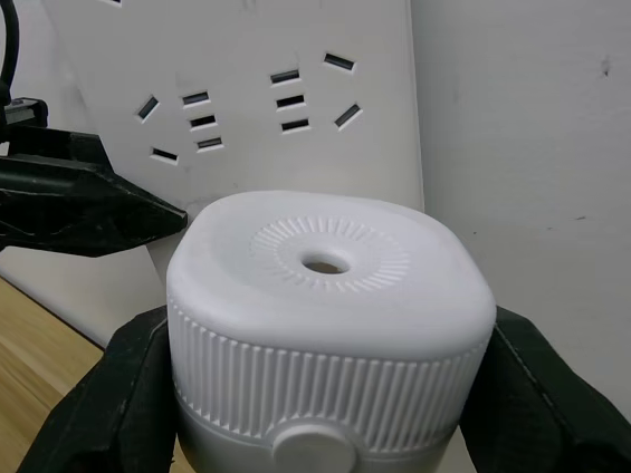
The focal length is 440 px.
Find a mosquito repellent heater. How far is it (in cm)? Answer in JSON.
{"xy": [328, 324], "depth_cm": 6.2}
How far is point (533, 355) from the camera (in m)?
0.070
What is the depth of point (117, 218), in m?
0.121
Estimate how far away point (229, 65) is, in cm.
10.6
